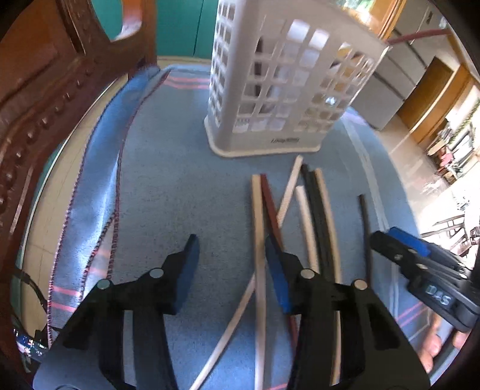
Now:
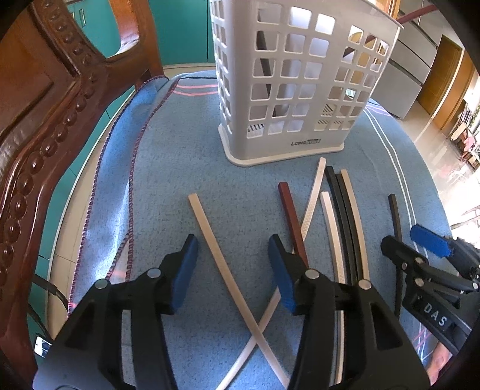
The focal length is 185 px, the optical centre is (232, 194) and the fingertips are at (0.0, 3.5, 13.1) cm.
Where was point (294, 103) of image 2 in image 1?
[279, 104]
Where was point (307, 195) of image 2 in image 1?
[283, 189]
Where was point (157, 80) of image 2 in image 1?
[149, 69]
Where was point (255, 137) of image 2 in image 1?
[240, 132]
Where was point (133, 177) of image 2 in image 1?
[121, 159]
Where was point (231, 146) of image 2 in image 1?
[216, 138]
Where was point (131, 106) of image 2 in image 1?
[124, 91]
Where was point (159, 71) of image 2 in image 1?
[153, 61]
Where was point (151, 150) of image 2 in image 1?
[141, 135]
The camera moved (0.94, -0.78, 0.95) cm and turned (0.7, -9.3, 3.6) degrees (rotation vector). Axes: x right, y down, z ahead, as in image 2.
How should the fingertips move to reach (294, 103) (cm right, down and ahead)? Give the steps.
In image 1: (279, 104)
Lens distortion: too large to triangulate
Estimated depth ≈ 11.2 cm
Right of the camera ≈ 4.3 cm
Down from the camera ≈ -6.3 cm
Offset = (right, down, depth) - fingertips = (4.3, -6.3, 11.2) - (0.0, 3.5, 13.1) = (4.3, -9.8, -1.9) cm
Between the fingers? no
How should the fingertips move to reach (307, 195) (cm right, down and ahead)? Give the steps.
In image 1: (283, 189)
Lens distortion: too large to triangulate
Estimated depth ≈ 14.3 cm
Right of the camera ≈ 6.2 cm
Down from the camera ≈ 0.1 cm
Offset = (right, down, depth) - fingertips = (6.2, 0.1, 14.3) - (0.0, 3.5, 13.1) = (6.2, -3.4, 1.2) cm
Between the fingers? no
